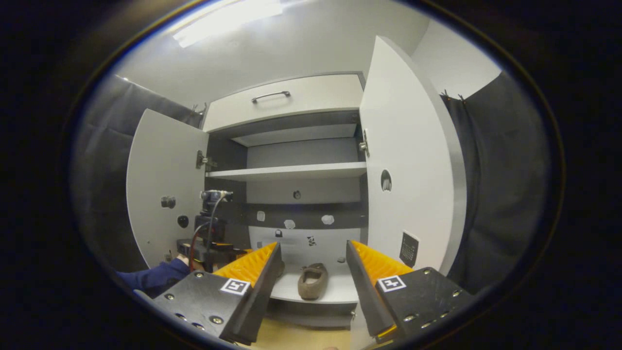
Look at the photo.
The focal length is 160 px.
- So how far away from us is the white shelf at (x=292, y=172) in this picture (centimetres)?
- Along the camera's viewing axis, the white shelf at (x=292, y=172) is 38.0 cm out.
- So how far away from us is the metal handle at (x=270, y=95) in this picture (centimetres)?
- Along the camera's viewing axis, the metal handle at (x=270, y=95) is 34.8 cm out.
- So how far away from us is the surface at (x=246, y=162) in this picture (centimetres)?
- Along the camera's viewing axis, the surface at (x=246, y=162) is 64.8 cm out.
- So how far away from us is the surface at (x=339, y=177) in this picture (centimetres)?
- Along the camera's viewing axis, the surface at (x=339, y=177) is 54.6 cm out.
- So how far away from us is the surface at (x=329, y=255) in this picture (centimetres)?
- Along the camera's viewing axis, the surface at (x=329, y=255) is 58.6 cm out.
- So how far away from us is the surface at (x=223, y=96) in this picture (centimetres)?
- Along the camera's viewing axis, the surface at (x=223, y=96) is 40.0 cm out.
